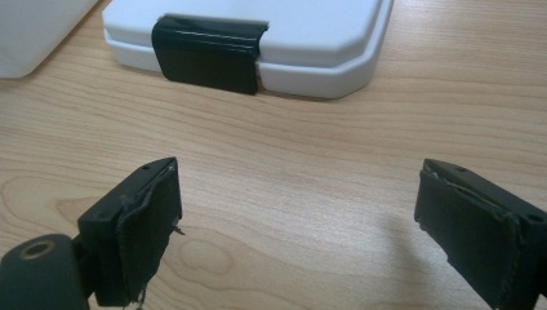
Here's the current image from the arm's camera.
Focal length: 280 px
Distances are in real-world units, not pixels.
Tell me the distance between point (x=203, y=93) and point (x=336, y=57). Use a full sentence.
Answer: The distance separating point (x=203, y=93) and point (x=336, y=57) is roughly 0.081 meters.
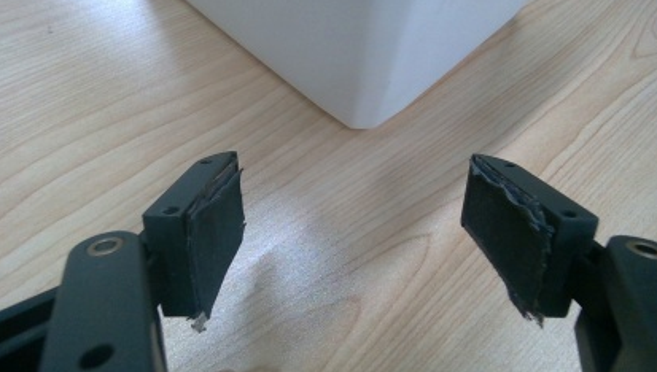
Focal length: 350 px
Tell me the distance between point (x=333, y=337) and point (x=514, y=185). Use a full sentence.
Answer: The distance separating point (x=333, y=337) and point (x=514, y=185) is roughly 0.078 meters.
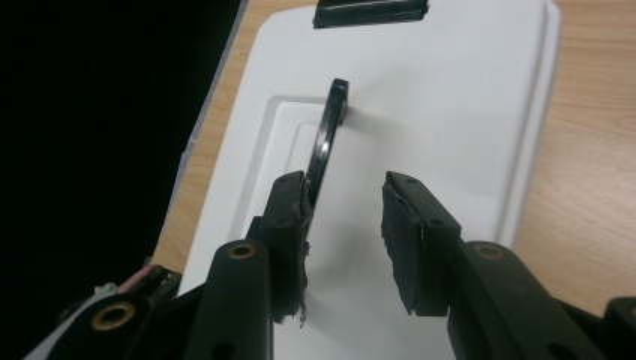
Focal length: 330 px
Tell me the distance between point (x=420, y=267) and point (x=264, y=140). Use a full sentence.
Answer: The distance separating point (x=420, y=267) and point (x=264, y=140) is roughly 0.167 meters.
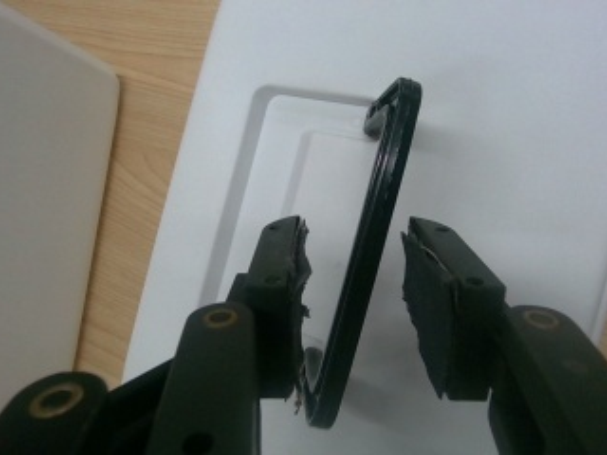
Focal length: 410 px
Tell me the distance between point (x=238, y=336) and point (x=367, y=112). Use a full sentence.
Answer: The distance separating point (x=238, y=336) and point (x=367, y=112) is roughly 0.106 meters.
